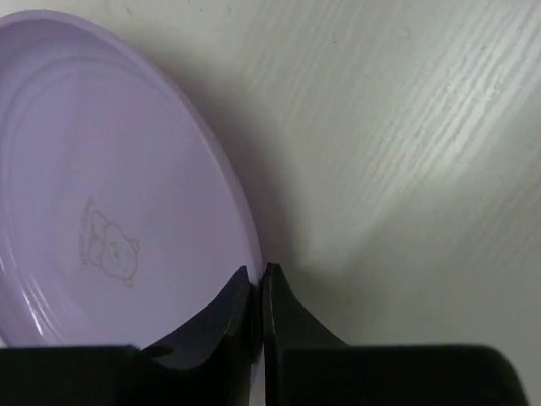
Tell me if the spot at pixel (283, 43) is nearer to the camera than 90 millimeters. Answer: Nope
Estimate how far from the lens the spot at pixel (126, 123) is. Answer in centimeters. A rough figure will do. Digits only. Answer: 17
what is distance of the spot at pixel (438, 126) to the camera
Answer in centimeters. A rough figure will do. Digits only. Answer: 12
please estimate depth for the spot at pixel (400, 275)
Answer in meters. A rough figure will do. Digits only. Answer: 0.13
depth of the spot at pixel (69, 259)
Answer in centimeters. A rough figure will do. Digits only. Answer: 20
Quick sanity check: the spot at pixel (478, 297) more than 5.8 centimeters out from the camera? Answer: Yep
